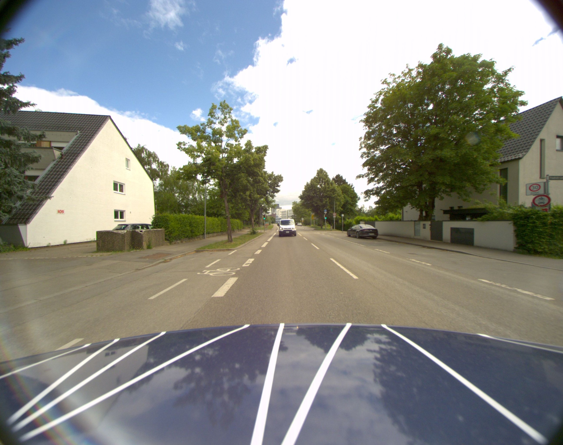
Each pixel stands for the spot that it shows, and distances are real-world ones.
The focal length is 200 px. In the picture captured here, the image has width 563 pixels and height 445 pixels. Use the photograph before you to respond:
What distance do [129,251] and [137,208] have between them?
1492 centimetres

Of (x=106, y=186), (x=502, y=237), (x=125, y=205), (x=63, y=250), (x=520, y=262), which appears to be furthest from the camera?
(x=125, y=205)

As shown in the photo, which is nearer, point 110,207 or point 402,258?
point 402,258

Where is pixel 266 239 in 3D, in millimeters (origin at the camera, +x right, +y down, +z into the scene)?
(-1663, 1478, 20261)

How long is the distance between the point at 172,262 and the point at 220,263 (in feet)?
8.27

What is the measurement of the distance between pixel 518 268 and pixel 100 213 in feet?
88.1

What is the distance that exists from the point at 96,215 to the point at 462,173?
94.0 feet

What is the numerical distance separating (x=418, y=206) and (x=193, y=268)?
17.5 metres

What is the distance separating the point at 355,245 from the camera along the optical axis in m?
14.3

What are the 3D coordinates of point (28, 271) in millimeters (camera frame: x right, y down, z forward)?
(-8720, 1613, 6790)

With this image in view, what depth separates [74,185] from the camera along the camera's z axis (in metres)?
14.8

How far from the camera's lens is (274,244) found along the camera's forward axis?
15.5 m

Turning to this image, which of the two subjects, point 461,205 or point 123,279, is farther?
point 461,205

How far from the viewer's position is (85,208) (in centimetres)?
1569

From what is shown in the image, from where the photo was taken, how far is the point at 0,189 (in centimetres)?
915

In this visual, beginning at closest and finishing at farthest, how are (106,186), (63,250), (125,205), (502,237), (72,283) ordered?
(72,283) → (502,237) → (63,250) → (106,186) → (125,205)

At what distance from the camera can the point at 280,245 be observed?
14.6 meters

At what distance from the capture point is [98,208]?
16.9 meters

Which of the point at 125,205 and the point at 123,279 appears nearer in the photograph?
the point at 123,279

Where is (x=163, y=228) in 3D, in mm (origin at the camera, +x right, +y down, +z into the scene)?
(-7689, 249, 12740)

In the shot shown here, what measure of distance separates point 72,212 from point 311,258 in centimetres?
1784

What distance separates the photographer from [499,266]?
7.86 metres

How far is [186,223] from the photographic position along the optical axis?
15677 mm
